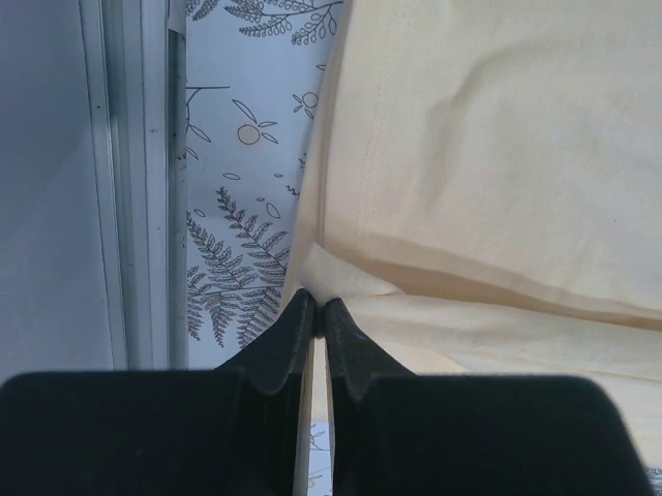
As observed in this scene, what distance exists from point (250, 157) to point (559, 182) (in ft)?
0.413

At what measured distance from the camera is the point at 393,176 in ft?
0.535

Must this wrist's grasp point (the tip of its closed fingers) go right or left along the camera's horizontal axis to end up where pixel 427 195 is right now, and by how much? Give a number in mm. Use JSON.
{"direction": "right", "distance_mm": 45}

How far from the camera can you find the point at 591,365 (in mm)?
207

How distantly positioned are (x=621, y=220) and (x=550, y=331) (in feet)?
0.205

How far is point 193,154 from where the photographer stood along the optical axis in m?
0.162

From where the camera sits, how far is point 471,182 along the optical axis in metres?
0.165

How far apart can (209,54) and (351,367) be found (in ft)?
0.399

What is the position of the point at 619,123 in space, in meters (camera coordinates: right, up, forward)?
(0.112, 0.049, 0.152)

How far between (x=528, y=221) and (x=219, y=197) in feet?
0.432

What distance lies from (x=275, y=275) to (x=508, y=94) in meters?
0.121

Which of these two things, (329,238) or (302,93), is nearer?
(302,93)

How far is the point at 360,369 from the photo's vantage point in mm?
79

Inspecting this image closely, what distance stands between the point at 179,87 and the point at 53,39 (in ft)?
0.165

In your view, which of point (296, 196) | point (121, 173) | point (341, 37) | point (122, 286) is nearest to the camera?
point (341, 37)

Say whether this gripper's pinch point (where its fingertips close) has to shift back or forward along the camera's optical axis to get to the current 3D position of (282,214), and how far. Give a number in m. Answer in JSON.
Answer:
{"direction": "forward", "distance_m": 0.025}

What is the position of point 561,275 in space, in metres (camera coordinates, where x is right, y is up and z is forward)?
(0.110, -0.011, 0.185)

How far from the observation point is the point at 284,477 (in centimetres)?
7.4

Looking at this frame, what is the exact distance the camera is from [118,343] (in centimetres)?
25.7

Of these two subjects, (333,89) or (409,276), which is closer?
(333,89)

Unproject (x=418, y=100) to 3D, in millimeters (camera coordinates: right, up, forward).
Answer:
(35, 56, 149)

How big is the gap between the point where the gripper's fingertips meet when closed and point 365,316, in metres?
0.048

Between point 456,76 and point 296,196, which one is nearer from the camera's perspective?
point 456,76

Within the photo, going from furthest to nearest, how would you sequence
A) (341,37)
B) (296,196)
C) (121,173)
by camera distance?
(121,173) > (296,196) > (341,37)

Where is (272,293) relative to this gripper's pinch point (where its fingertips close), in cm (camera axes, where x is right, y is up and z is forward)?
(-2.3, -0.2, 4.6)

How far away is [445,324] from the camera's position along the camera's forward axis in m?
0.198

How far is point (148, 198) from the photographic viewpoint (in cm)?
19.0
